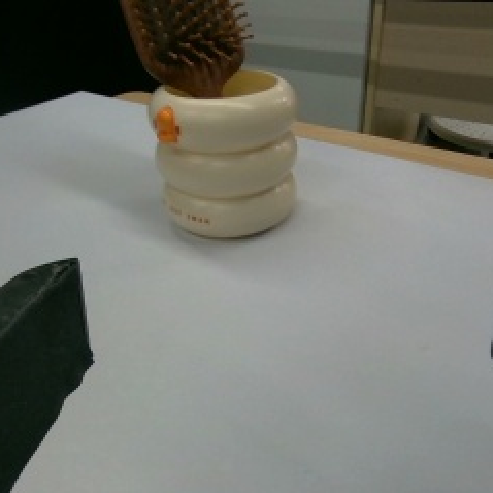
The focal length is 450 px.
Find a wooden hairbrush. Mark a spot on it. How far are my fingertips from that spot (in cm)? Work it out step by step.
Where the fingertips would meet: pixel (284, 273), depth ~ 11.2 cm
Wooden hairbrush: pixel (190, 36), depth ~ 29.2 cm
Ahead = object depth - fingertip depth = 29.2 - 11.2 = 18.0 cm
Right of the fingertips ~ -4.7 cm
Down from the fingertips ~ -14.5 cm
Total distance = sqrt(ahead**2 + right**2 + down**2) = sqrt(18.0**2 + (-4.7)**2 + (-14.5)**2) = 23.6 cm
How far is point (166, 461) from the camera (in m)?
0.19
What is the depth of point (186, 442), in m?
0.19
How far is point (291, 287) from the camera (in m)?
0.28
